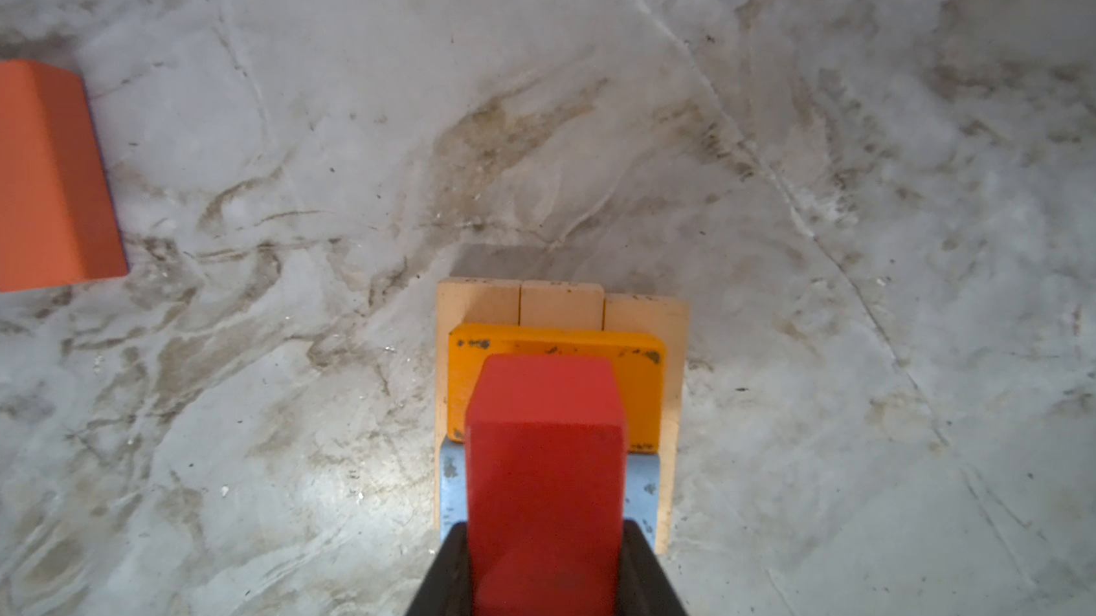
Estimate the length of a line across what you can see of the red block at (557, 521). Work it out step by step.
True size: about 2.8 cm
Endpoints: (469, 521), (621, 521)
Size in the image = 621 - 469 = 152 px
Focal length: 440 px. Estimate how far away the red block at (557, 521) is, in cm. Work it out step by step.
Depth = focal length * true size / size in the image = 440 * 2.8 / 152 = 8.1 cm
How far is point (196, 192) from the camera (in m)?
0.141
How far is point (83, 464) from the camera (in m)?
0.156
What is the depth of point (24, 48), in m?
0.137
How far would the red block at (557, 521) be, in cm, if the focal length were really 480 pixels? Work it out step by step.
Depth = focal length * true size / size in the image = 480 * 2.8 / 152 = 8.8 cm
